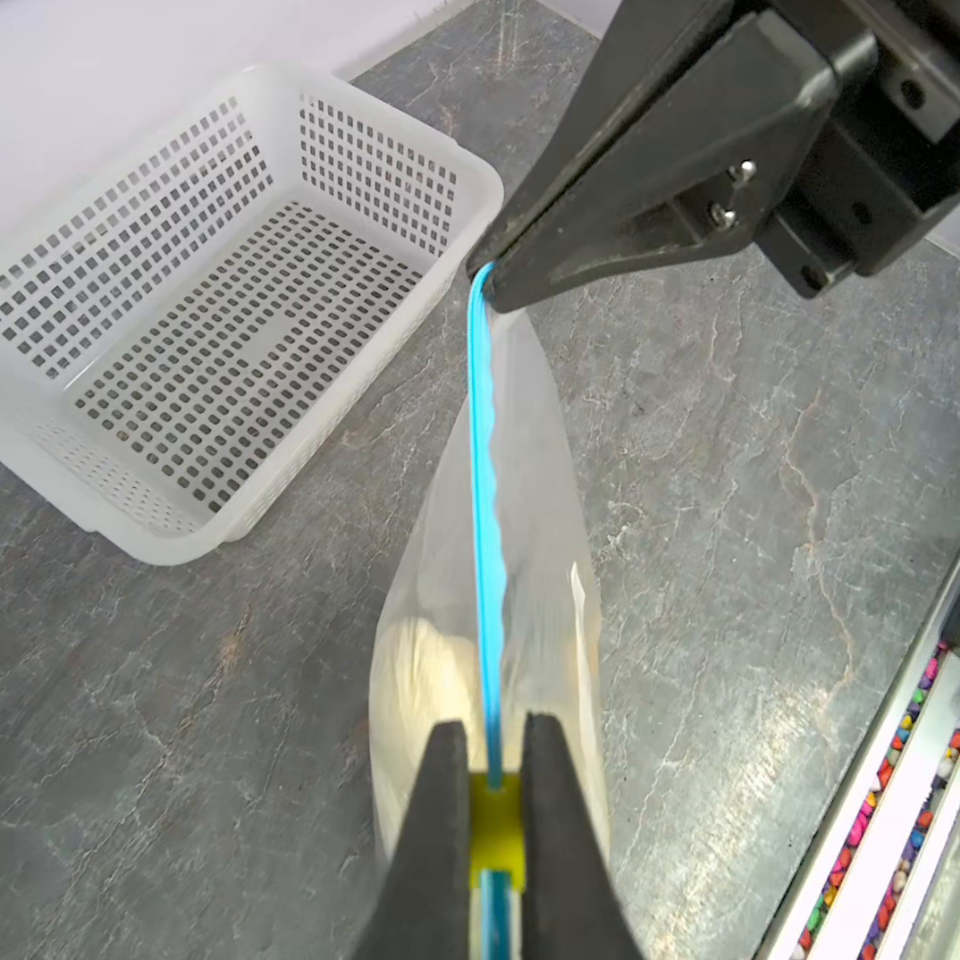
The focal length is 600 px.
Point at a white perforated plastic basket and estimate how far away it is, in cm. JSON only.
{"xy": [153, 354], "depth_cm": 49.1}
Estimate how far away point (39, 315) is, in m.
0.441
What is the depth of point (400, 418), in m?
0.483
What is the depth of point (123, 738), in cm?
37.7
